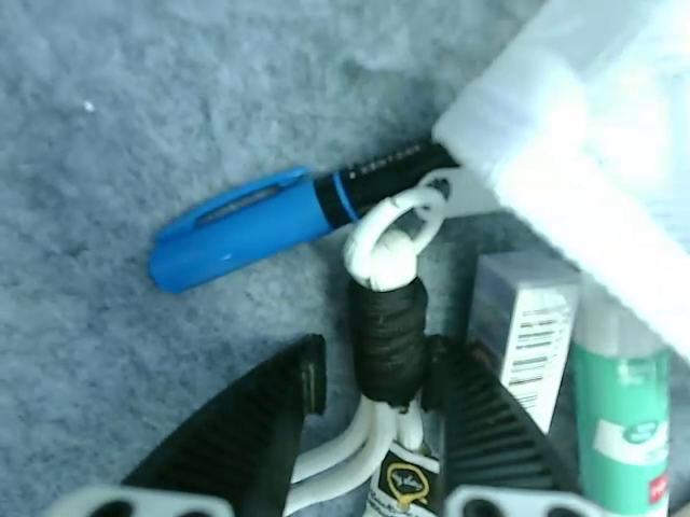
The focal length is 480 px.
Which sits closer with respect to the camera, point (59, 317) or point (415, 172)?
point (415, 172)

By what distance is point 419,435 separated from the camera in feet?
0.38

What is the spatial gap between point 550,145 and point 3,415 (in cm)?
15.0

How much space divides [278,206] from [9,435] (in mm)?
107

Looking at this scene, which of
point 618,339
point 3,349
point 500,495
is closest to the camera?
point 500,495

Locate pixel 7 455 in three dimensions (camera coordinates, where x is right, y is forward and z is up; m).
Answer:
(-0.099, 0.137, -0.056)

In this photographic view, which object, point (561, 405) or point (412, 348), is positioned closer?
point (412, 348)

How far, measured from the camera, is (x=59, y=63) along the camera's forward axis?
0.09 meters

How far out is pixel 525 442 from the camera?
0.09 m

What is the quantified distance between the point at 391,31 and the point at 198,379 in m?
0.09

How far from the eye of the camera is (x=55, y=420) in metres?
0.13

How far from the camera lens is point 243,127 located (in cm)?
9.8

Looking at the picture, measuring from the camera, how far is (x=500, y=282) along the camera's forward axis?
0.10 metres

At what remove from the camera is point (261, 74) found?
9.4cm

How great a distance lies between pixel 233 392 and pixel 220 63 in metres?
0.07

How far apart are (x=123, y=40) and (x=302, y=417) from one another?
0.281 ft

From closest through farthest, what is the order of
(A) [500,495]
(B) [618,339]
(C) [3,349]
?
(A) [500,495] → (B) [618,339] → (C) [3,349]

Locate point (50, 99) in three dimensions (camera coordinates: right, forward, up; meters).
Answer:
(-0.061, 0.096, 0.032)

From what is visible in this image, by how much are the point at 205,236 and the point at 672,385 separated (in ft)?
0.39

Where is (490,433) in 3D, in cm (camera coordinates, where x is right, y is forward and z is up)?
(2.4, 9.0, -3.2)

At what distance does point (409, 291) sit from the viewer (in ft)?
0.32

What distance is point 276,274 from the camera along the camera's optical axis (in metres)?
0.11
